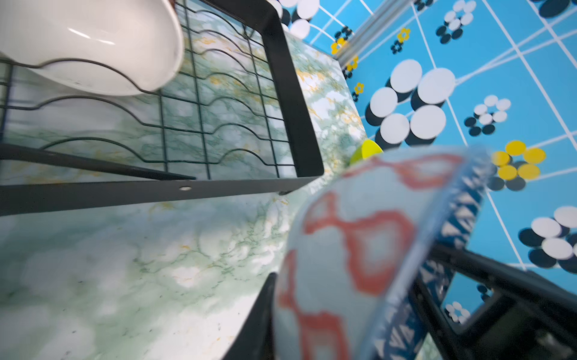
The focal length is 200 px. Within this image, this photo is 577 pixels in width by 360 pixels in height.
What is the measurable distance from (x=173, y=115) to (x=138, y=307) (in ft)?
0.576

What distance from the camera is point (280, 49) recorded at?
322 mm

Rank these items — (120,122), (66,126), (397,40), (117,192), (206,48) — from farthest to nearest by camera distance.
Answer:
1. (397,40)
2. (206,48)
3. (120,122)
4. (66,126)
5. (117,192)

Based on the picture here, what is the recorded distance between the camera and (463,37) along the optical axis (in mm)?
442

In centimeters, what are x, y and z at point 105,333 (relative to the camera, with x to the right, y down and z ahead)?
(-13.9, 11.0, 14.6)

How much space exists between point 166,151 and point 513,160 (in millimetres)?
594

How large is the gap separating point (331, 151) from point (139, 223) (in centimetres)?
33.1

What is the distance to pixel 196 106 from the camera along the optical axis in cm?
25.0

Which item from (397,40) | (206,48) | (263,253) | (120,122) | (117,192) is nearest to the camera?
(117,192)

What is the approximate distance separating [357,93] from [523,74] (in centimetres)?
35.3

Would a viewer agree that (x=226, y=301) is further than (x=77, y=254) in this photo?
Yes

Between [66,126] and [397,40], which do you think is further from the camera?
[397,40]

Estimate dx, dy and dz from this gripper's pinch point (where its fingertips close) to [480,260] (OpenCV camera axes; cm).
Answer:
(8.8, -0.9, 0.2)

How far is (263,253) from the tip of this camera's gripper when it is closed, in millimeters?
161

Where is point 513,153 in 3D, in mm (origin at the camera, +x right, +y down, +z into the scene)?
(425, -30, 399)

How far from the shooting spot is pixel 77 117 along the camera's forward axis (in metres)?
0.175

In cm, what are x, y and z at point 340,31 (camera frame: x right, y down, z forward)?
(11.8, -36.2, 56.2)

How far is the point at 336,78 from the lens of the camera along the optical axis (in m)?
0.565

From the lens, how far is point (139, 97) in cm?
21.2

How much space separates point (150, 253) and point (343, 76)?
0.599 m

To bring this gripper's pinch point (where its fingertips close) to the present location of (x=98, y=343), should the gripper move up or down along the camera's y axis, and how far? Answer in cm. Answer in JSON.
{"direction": "down", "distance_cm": 6.3}

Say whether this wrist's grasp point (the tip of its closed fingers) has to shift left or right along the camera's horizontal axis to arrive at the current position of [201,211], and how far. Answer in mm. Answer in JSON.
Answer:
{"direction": "left", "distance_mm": 104}

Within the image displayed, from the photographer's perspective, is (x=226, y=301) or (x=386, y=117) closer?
(x=226, y=301)

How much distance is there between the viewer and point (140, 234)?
0.581 ft

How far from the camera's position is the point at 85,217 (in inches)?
6.26

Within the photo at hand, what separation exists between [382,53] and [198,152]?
0.566m

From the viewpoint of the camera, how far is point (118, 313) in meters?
0.152
